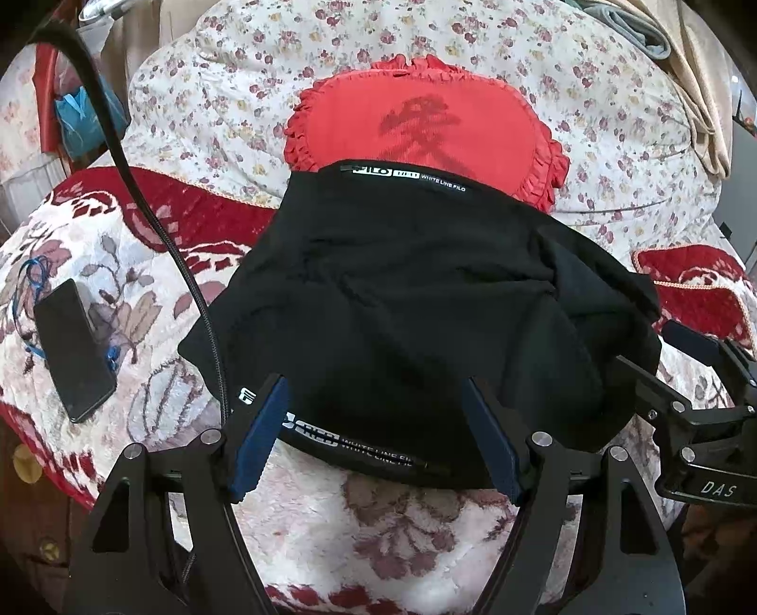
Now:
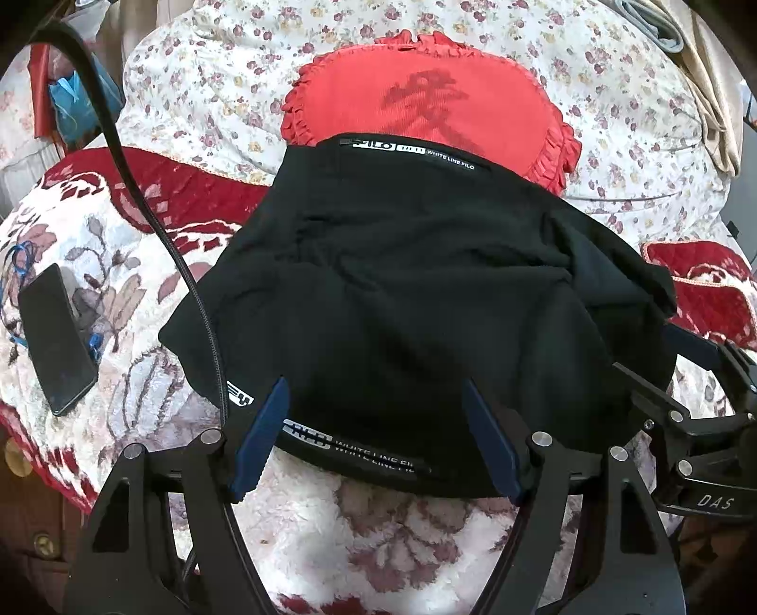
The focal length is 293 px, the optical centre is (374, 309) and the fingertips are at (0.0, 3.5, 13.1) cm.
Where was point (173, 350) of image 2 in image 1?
[192, 361]
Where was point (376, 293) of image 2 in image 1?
[376, 308]
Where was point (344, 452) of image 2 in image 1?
[350, 449]
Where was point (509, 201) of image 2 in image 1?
[498, 220]
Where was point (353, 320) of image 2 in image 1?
[357, 334]
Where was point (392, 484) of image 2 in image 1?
[393, 478]
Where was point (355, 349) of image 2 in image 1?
[358, 359]
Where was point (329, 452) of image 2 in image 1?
[337, 449]
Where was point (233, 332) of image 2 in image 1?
[251, 346]
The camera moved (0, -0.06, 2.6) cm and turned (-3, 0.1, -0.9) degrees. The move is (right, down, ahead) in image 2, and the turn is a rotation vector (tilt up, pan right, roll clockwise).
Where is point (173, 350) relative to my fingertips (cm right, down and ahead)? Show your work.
In image 1: (192, 361)
Lens distortion: too large to triangulate
Estimated depth: about 17.5 cm
Right of the camera: about -14.7 cm
Down from the camera: about 3.0 cm
From the fingertips = (right, down, depth) - fingertips = (-14.7, 3.0, 17.5) - (0.0, 3.5, 13.1) = (-14.7, -0.5, 4.4) cm
Between the fingers? no
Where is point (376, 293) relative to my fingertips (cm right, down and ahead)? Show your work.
In image 1: (376, 308)
Lens distortion: small
With the camera's turn undone = (376, 308) rotated by (3, -0.1, 0.9) degrees = (376, 293)
Disparity in x = 376 - 376 = 0 px, too small to triangulate
Estimated depth: about 20.8 cm
Right of the camera = (x - centre x) * depth / focal length = (376 - 374) * 20.8 / 293 = 0.1 cm
Down from the camera = (y - centre y) * depth / focal length = (293 - 309) * 20.8 / 293 = -1.1 cm
From the fingertips = (right, down, depth) - fingertips = (0.1, -1.1, 20.8) - (0.0, 3.5, 13.1) = (0.1, -4.6, 7.7) cm
Between the fingers? no
